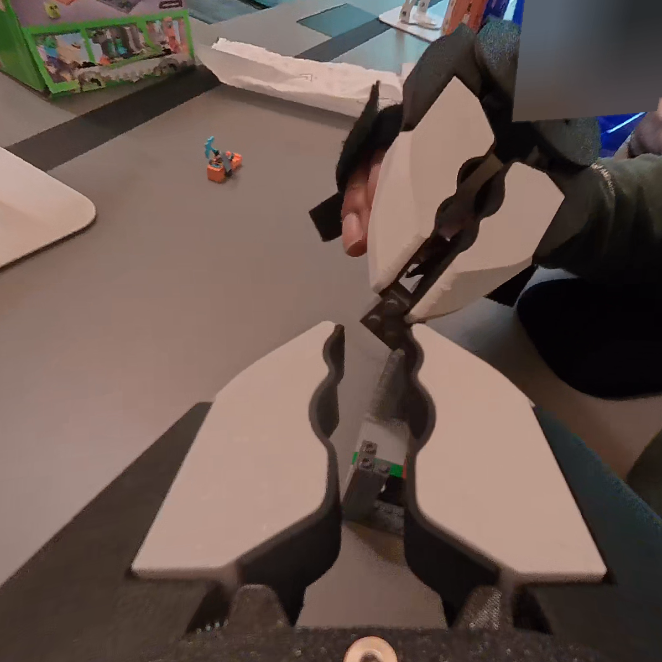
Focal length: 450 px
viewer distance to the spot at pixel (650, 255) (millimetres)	331
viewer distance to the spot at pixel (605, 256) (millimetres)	329
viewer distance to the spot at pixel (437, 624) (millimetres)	221
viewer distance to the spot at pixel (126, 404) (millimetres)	282
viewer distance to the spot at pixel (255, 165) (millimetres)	484
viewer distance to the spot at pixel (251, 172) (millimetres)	475
